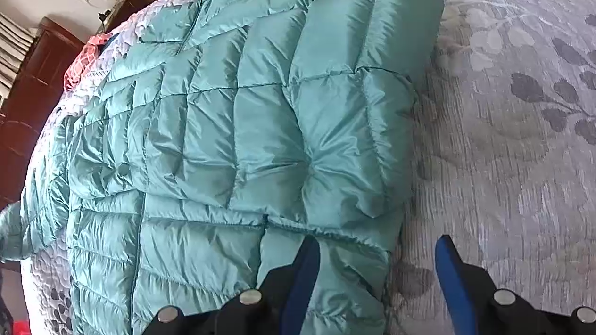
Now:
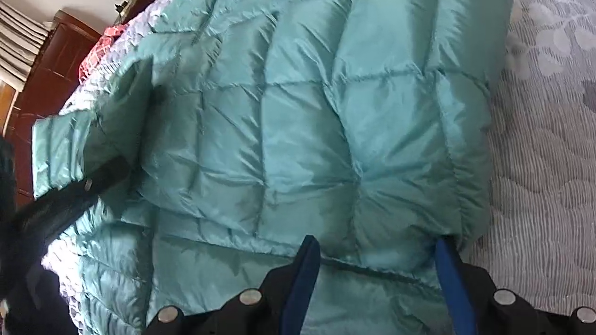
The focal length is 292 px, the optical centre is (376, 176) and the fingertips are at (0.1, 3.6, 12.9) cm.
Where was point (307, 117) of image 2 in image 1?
[269, 111]
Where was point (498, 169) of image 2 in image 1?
[429, 149]
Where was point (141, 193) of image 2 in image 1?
[130, 182]
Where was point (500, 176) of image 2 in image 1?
[430, 155]
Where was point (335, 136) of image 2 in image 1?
[291, 126]
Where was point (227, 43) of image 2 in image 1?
[206, 53]
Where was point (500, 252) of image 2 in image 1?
[431, 220]
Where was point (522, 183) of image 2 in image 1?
[451, 161]
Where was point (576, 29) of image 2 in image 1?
[510, 29]
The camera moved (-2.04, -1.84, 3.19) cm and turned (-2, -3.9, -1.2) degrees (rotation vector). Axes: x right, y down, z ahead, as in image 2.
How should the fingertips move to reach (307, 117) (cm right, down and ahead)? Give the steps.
In image 1: (269, 111)
Lens distortion: too large to triangulate
Depth by eye: about 14.5 cm
Right of the camera = (x - centre x) * depth / focal length = (307 - 376) * 14.5 / 292 = -3.4 cm
Down from the camera = (y - centre y) * depth / focal length = (117 - 176) * 14.5 / 292 = -2.9 cm
From the fingertips = (right, down, depth) - fingertips = (-3.4, -2.9, 14.5) - (0.1, 3.6, 12.9) = (-3.5, -6.5, 1.6) cm
Between the fingers? no
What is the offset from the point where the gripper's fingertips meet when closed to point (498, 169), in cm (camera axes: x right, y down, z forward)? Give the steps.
In image 1: (429, 149)
Lens distortion: too large to triangulate
Depth by eye: about 14.8 cm
Right of the camera: about 6.6 cm
Down from the camera: about -0.4 cm
From the fingertips = (right, down, depth) - fingertips = (6.6, -0.4, 14.8) - (0.1, 3.6, 12.9) = (6.5, -4.0, 1.9) cm
Between the fingers? no
